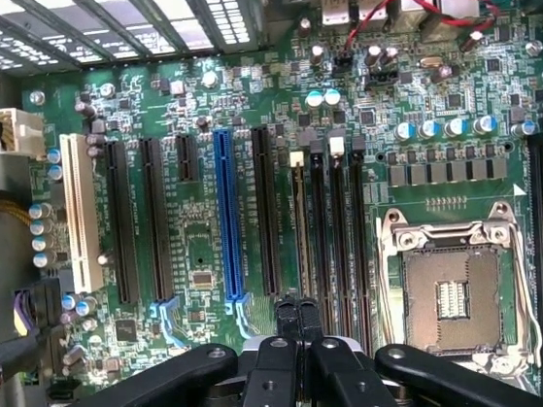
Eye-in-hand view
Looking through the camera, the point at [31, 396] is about 21.4 centimeters away.
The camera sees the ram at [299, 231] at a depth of 20.8 centimeters.
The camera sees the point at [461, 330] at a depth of 20.5 centimeters.
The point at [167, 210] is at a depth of 21.4 centimeters.
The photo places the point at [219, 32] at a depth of 18.0 centimeters.
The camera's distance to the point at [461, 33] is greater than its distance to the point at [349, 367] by 10.1 centimeters.
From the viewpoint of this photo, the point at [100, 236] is 21.7 centimeters away.
